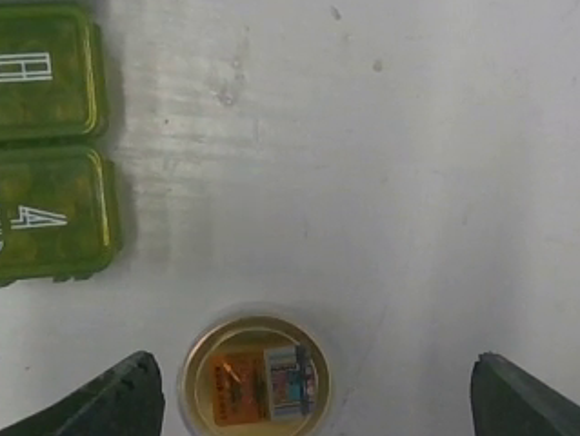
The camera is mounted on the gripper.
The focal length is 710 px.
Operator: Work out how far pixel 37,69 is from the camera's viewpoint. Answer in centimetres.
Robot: About 15.3 cm
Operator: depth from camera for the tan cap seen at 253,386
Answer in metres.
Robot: About 0.171 m
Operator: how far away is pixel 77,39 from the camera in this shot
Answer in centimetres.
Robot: About 15.5 cm
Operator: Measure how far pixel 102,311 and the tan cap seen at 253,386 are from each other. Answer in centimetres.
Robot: About 4.3 cm
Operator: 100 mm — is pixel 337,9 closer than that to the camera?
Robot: No
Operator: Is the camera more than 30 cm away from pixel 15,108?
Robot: No
